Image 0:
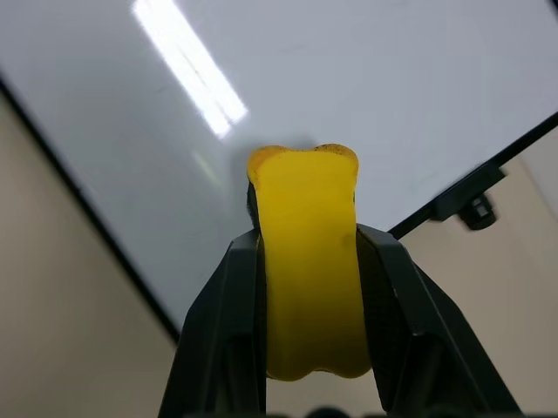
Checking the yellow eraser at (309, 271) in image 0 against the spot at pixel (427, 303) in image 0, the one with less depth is the spot at pixel (427, 303) in image 0.
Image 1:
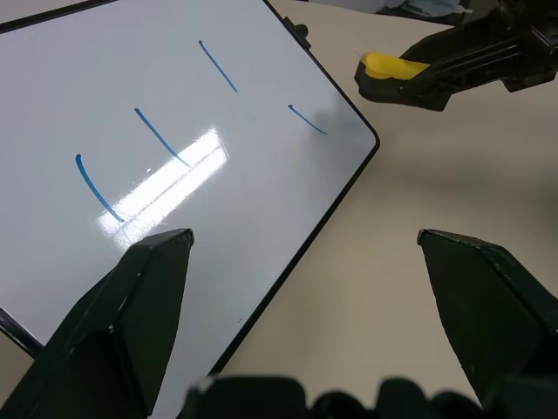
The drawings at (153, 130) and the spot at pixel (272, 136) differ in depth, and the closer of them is the drawings at (153, 130).
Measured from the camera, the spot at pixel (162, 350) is 3.0 inches away.
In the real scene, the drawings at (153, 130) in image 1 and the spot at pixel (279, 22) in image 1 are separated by 6.4 inches, point to point.
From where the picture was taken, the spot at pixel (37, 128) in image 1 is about 6.3 inches away.
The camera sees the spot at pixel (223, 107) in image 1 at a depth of 8.8 inches.
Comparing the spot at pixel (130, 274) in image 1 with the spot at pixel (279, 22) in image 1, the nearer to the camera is the spot at pixel (130, 274) in image 1.
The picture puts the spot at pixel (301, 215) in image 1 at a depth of 9.0 inches.
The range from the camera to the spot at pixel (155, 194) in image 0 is 4.1 inches.
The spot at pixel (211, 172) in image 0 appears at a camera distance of 4.4 inches.
